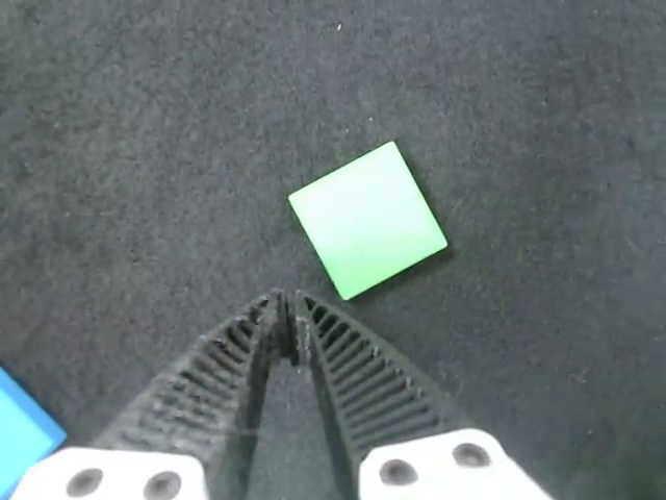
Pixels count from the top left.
**Tell me how far into the scene point column 480, row 29 sits, measured from the camera.**
About 150 millimetres.

**What depth does the camera see point column 598, row 264 at?**
About 149 millimetres.

**Where along the depth axis is point column 316, row 289, counting from the camera?**
About 146 millimetres.

**Give me the range from the camera to point column 29, row 83.**
About 146 millimetres.

**i need the depth for point column 37, row 26**
About 146 millimetres.

**Distance of point column 24, row 108 from the lens?**
About 145 millimetres.

**What depth does the camera see point column 402, row 332 at?**
About 146 millimetres.

